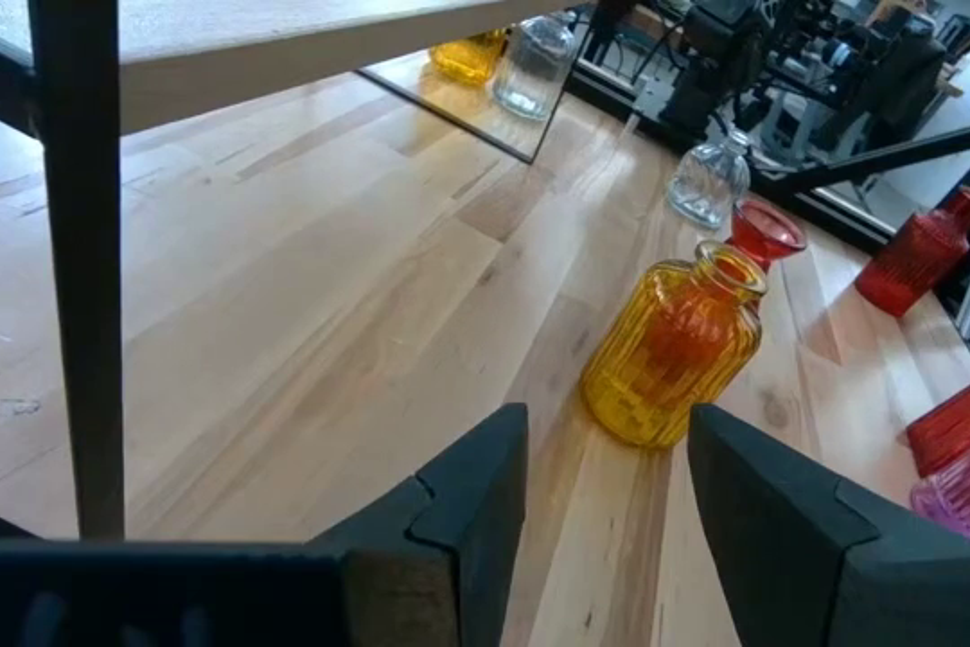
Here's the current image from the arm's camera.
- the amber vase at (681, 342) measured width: 5.6 centimeters.
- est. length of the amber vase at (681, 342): 10.1 centimeters.
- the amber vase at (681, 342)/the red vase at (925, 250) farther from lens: The red vase.
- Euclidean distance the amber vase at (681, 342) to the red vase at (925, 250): 41.5 centimeters.
